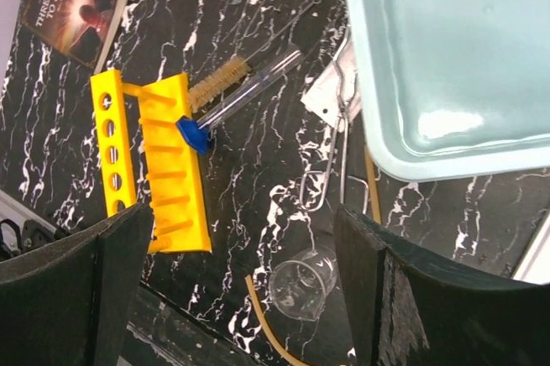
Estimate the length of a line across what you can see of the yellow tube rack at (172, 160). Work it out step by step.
Actual size ≈ 21.7 cm
Edge pixels: (138, 85), (161, 251)
Apparent size = √((161 - 138)² + (251 - 85)²) = 168 px
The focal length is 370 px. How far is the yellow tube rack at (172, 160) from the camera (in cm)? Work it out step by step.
Distance from the camera = focal length · actual size / apparent size = 370 · 21.7 / 168 = 47.8 cm
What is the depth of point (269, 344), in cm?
44.5
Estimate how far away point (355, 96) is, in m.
0.39
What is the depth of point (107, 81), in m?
0.42
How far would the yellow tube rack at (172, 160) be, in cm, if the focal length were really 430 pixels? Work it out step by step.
Distance from the camera = focal length · actual size / apparent size = 430 · 21.7 / 168 = 55.5 cm
